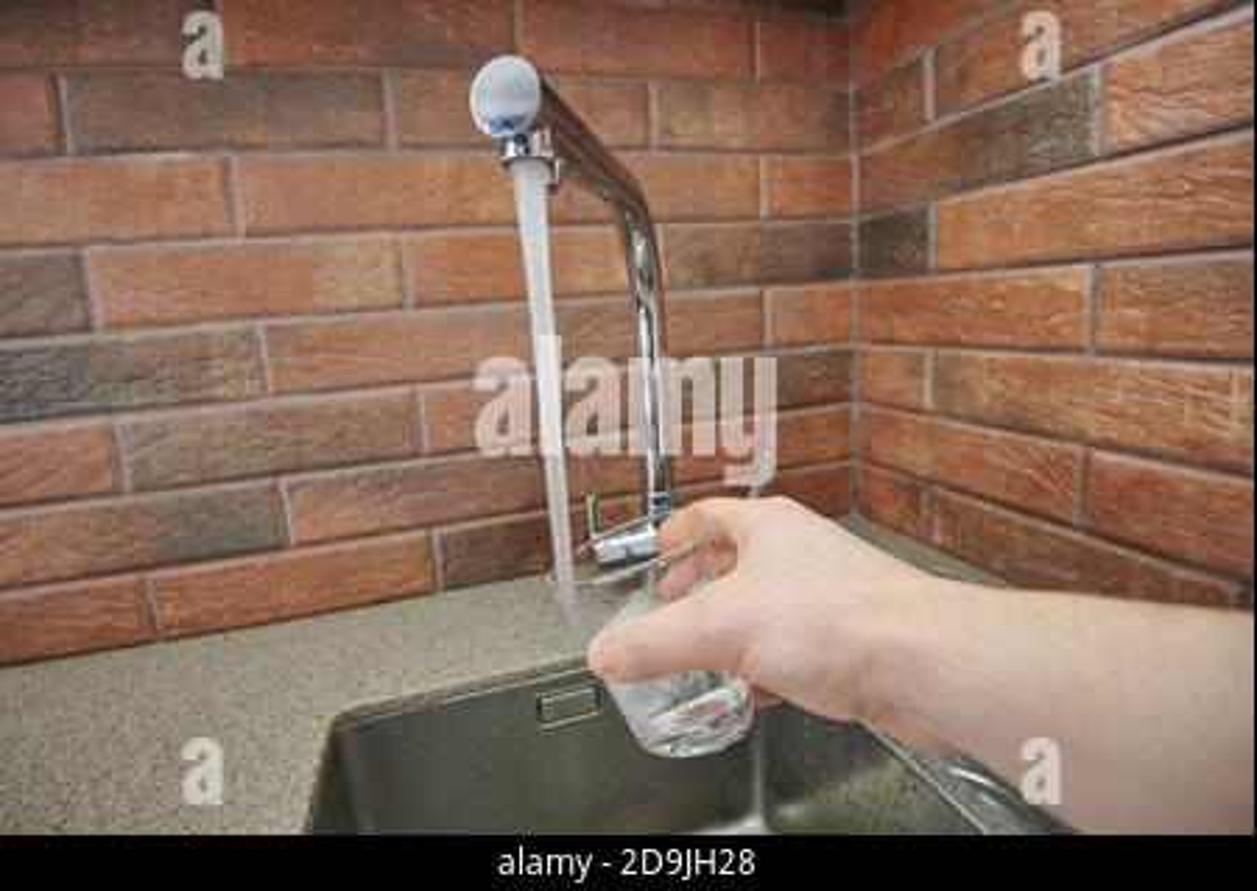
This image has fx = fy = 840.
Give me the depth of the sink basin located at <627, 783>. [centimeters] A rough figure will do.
49 centimeters, roughly.
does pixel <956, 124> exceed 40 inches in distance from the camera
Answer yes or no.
no
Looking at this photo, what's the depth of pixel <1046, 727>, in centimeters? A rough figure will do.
Roughly 28 centimeters from the viewpoint.
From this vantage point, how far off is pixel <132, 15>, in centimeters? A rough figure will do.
About 45 centimeters.
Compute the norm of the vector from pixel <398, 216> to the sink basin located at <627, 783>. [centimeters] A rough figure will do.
My estimate is 36 centimeters.
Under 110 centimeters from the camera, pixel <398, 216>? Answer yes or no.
yes
